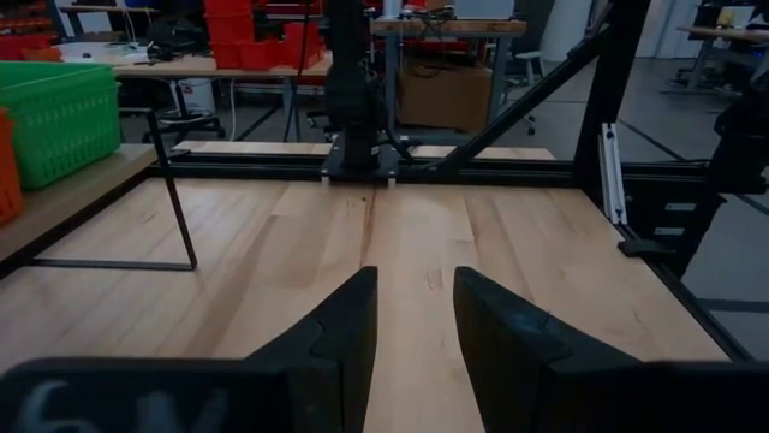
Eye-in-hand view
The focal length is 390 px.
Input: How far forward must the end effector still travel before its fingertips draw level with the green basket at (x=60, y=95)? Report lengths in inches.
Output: The green basket at (x=60, y=95): 6.9 inches.
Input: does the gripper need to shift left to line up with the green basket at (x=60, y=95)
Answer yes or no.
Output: yes
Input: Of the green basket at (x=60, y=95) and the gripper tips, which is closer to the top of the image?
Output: The green basket at (x=60, y=95) is nearer the top of the image than the gripper tips.
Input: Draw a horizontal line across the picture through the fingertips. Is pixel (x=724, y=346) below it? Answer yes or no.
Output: Yes.
